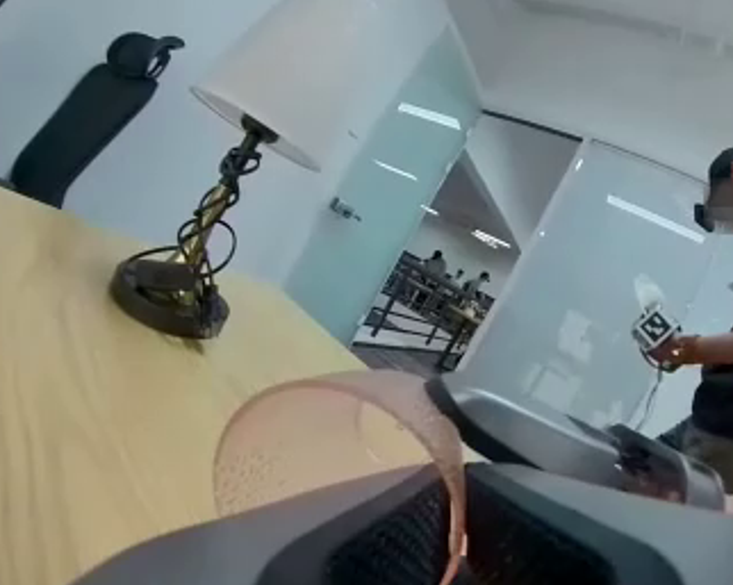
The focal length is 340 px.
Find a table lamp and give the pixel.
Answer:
[246,153]

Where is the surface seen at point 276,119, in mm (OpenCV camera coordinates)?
(-81, -147, 283)

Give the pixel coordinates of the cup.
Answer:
(315, 435)

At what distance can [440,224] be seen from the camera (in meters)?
3.94

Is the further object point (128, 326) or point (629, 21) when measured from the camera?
point (629, 21)

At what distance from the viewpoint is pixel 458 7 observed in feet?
6.37

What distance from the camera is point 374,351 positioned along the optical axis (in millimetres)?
3256

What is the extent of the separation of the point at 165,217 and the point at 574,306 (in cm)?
217.9

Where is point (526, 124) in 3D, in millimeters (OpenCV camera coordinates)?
(1142, -1277, 2219)

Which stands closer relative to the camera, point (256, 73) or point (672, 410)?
point (256, 73)

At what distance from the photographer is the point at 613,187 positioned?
1796mm

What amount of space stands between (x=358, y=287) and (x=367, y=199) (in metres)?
0.66

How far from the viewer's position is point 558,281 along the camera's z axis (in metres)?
1.91

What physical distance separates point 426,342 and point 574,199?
2.73m

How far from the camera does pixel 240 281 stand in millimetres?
612

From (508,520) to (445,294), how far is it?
3.72m

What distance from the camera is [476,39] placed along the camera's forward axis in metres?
2.21

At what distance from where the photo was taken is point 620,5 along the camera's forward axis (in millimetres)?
1594

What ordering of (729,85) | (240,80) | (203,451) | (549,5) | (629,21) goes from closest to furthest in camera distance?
(203,451), (240,80), (729,85), (629,21), (549,5)
